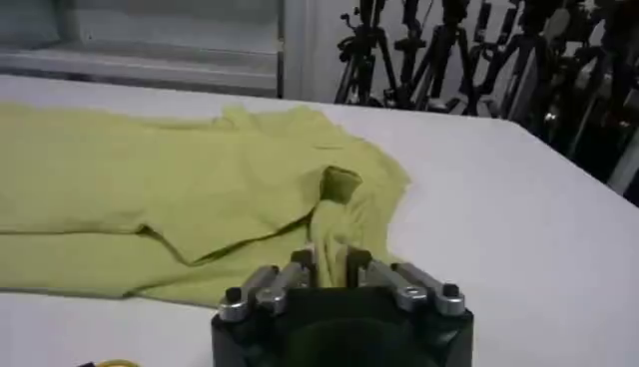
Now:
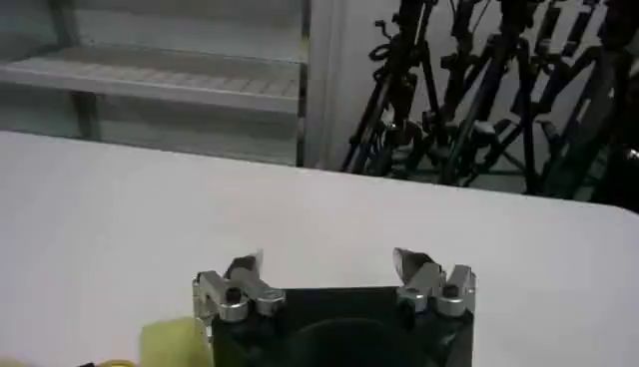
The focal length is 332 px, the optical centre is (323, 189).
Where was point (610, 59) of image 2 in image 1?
[529, 45]
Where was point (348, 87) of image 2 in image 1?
[322, 78]
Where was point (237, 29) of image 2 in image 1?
[221, 25]
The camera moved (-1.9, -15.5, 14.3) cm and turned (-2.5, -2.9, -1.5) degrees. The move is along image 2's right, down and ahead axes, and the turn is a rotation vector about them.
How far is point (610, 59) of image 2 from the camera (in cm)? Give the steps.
Match in image 1: (529, 45)
Lens distortion: small
Without the rotation = (529, 45) rotated by (2.5, 2.9, 1.5) degrees = (562, 28)
Disparity in x = 562 - 610 = -48 px
Pixels from centre = 562 - 323 = 239 px
Depth = (focal length * move right - pixels from centre * move ahead) / disparity = (332 * (-1.9) - 239 * 14.3) / (-48) = (-630.8 - 3417.7) / (-48) = -4048.5 / (-48) = 84.3 cm
